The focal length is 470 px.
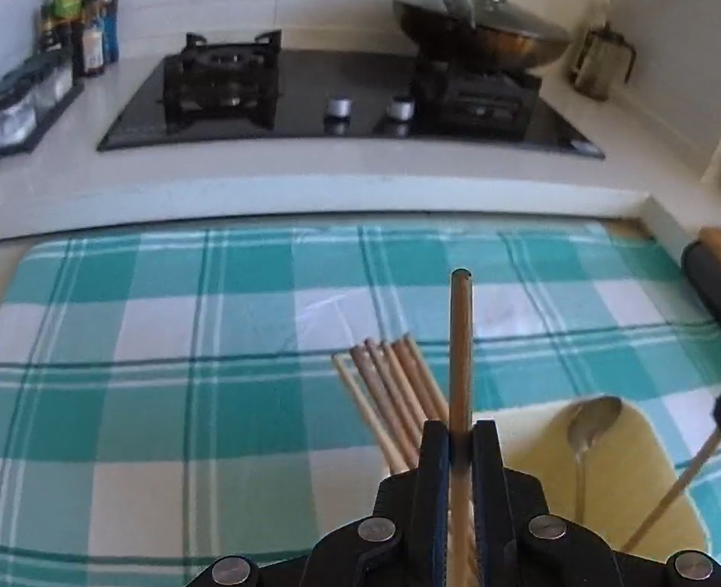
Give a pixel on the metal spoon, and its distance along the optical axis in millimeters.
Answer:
(593, 429), 248 millimeters

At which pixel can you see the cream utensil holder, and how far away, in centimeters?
(653, 492), 21.5 centimeters

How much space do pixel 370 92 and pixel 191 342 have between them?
0.510 m

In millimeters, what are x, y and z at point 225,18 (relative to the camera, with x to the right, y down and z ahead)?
(-313, -577, 860)

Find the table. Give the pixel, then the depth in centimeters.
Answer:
(154,391), 36.8 centimeters

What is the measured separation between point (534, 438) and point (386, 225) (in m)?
0.352

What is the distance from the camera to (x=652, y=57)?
2.607 feet

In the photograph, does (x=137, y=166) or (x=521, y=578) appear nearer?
(x=521, y=578)

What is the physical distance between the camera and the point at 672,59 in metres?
0.739

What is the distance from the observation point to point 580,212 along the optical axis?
1.995 feet

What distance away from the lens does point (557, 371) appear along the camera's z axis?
41.9cm

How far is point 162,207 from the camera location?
50.6 cm

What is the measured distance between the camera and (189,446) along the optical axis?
13.25 inches

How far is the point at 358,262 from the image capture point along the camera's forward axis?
50.4 cm

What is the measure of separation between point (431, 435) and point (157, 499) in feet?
0.933

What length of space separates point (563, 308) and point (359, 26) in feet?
2.571

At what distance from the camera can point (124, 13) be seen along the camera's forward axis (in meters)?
0.789

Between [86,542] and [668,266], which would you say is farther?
[668,266]

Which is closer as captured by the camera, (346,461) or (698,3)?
(346,461)

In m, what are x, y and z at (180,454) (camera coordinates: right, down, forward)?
(-0.142, 0.119, 0.331)
